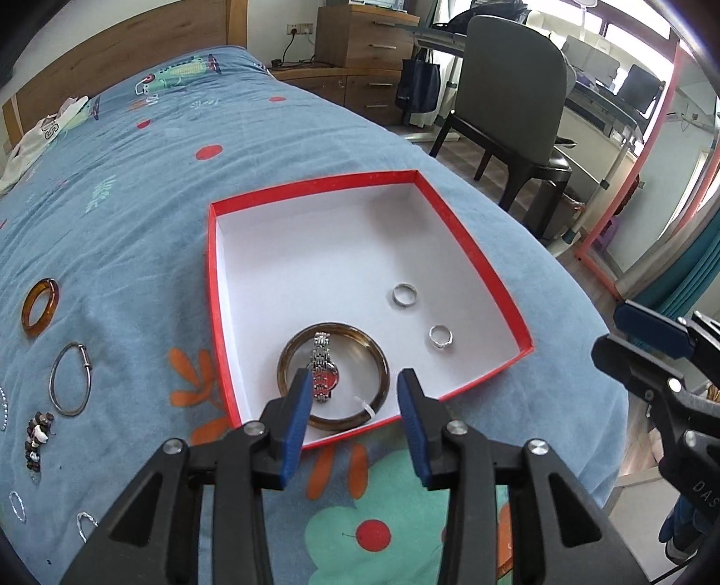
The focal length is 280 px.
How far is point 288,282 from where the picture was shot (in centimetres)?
21.9

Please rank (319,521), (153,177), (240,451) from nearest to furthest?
(240,451), (319,521), (153,177)

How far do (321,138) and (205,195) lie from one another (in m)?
0.194

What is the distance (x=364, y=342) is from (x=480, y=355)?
3.67 inches

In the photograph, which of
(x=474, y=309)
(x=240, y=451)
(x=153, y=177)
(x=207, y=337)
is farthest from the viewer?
(x=153, y=177)

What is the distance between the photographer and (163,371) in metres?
0.158

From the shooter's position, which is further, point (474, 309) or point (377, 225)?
point (377, 225)

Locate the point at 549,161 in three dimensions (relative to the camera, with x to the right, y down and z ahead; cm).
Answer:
(65.3, -45.8, 72.1)

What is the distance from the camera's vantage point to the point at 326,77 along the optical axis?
1180 millimetres

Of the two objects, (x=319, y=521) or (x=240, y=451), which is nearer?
(x=240, y=451)

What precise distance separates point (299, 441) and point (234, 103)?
706mm

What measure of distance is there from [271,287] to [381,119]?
1781 mm

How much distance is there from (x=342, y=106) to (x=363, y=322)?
162.0 cm

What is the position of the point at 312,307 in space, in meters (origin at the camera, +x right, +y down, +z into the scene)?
(-0.036, 0.012, 0.209)

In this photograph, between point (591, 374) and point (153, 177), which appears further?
point (153, 177)

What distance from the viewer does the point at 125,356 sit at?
154mm

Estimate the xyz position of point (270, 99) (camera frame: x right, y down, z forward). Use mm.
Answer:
(-209, -463, 524)

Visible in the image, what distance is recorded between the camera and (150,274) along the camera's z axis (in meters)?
0.205

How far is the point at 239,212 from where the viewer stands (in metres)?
0.227

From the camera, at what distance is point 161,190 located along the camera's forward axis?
27.8cm

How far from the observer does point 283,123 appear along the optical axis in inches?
16.34

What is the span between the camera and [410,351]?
19.9 cm

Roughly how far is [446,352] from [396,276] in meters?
0.077
